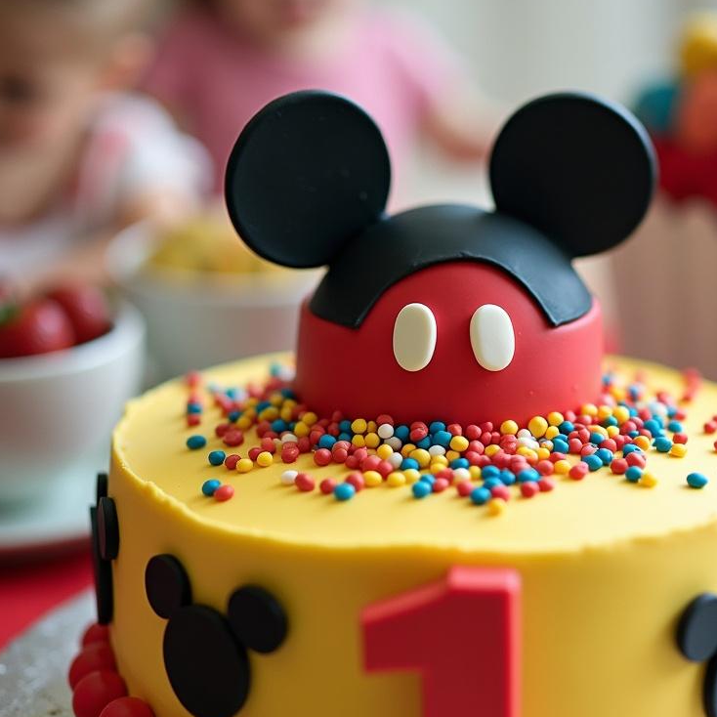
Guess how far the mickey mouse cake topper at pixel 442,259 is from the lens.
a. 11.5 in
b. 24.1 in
b. 24.1 in
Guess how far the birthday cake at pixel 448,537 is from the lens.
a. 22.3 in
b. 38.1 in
a. 22.3 in
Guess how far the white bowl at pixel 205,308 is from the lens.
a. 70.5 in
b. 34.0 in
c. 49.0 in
b. 34.0 in
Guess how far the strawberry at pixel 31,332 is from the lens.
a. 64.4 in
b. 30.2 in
b. 30.2 in
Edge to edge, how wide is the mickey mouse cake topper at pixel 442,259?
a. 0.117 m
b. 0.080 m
a. 0.117 m
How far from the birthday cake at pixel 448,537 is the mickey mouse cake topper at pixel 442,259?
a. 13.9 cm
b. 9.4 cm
b. 9.4 cm
